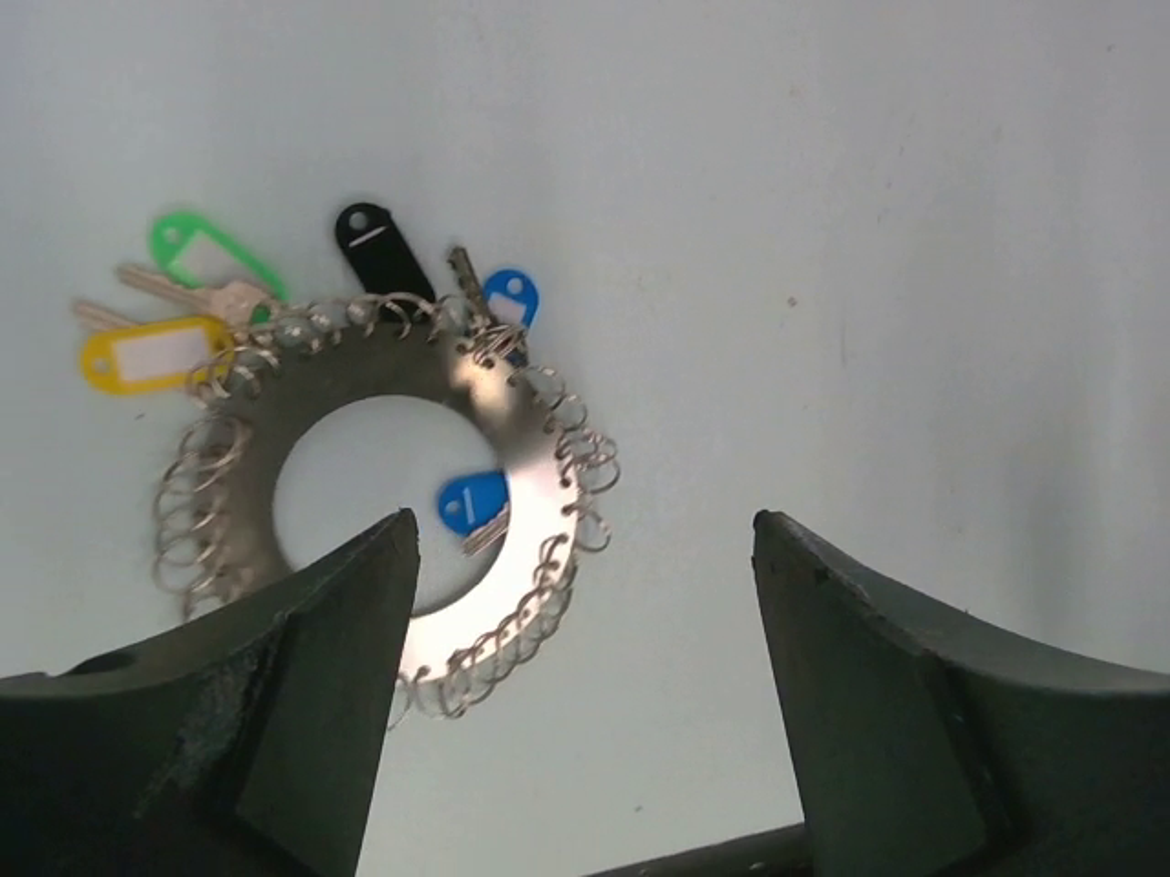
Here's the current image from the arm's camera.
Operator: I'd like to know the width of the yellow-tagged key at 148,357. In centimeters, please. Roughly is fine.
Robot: About 2 centimeters across.
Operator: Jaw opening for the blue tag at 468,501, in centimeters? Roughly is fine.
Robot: That'd be about 3 centimeters.
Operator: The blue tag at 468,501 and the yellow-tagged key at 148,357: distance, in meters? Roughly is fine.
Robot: Looks like 0.12 meters.
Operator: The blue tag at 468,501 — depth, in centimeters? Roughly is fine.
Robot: I'd estimate 28 centimeters.
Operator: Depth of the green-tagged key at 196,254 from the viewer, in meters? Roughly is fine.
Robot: Approximately 0.25 meters.
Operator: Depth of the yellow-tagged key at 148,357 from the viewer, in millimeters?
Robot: Its depth is about 246 millimeters.
